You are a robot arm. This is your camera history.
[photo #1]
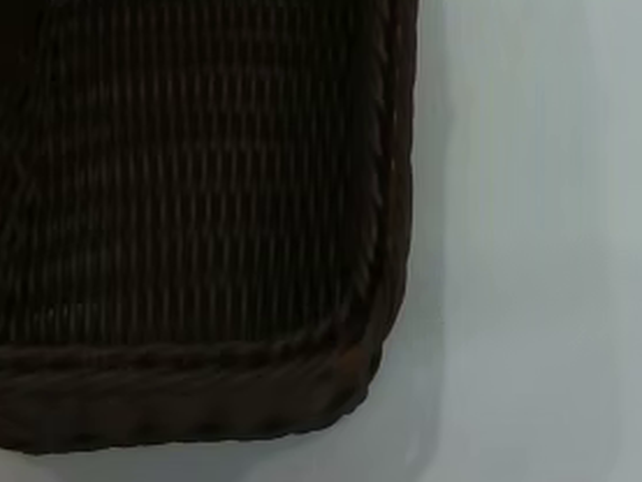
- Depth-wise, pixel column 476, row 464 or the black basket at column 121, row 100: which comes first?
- Pixel column 476, row 464
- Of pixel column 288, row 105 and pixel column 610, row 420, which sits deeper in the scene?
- Pixel column 288, row 105
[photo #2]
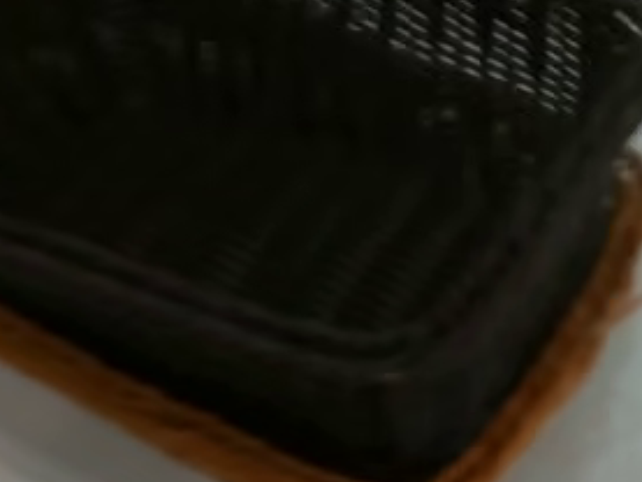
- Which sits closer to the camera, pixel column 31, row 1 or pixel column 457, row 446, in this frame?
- Pixel column 457, row 446
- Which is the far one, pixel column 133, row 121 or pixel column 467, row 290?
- Pixel column 133, row 121
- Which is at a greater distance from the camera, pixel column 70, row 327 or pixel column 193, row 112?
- Pixel column 193, row 112
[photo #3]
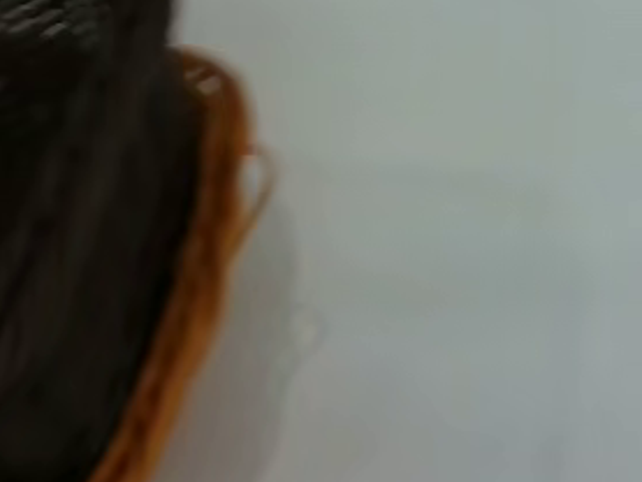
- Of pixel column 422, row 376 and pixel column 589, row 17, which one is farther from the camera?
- Pixel column 589, row 17
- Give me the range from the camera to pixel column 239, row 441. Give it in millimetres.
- 505mm
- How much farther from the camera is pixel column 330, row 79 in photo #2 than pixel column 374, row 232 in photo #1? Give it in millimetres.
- 156mm
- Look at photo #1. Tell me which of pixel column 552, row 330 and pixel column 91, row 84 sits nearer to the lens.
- Pixel column 552, row 330
